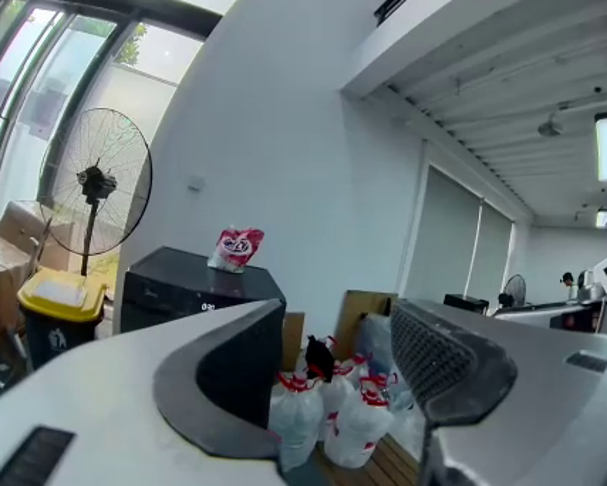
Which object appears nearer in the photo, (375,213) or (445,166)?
(375,213)

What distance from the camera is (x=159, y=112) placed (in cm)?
141.3

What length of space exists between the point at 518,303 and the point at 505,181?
197.2 cm

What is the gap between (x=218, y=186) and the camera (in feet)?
4.572

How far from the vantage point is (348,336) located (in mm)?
1897

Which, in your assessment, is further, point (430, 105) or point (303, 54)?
point (430, 105)

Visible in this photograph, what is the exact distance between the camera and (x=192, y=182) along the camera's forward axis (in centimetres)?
133.4

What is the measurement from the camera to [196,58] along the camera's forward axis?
3.769 feet

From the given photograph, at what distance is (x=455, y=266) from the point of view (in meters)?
2.628

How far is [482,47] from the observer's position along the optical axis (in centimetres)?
76.2

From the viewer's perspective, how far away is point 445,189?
2371 millimetres

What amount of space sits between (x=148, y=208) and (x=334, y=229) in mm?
1351

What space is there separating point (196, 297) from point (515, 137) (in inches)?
119.78

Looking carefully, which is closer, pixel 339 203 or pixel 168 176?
pixel 168 176

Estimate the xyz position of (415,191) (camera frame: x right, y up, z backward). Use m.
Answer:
(1.167, 0.516, -1.984)

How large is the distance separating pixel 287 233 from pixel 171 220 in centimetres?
80.5

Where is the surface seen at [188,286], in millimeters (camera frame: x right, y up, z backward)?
(-402, -160, -734)

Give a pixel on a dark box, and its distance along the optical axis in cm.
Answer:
(184,292), 71.4 cm
